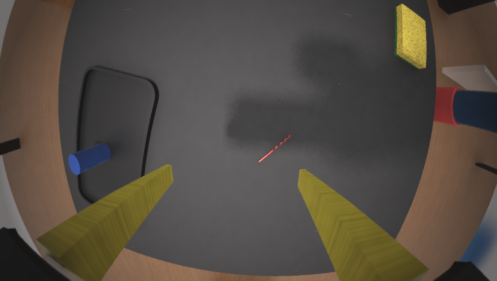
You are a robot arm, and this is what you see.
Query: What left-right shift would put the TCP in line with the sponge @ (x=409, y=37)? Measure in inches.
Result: right by 11.1 inches
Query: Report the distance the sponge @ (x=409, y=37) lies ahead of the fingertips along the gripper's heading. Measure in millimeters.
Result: around 102 millimeters
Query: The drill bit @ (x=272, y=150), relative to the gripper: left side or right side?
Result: right
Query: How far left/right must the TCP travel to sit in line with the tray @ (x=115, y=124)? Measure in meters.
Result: left by 0.216 meters
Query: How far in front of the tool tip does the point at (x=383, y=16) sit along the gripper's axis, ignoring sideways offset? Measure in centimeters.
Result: around 12.9 centimeters
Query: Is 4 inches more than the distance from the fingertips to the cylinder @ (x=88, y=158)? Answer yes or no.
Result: no
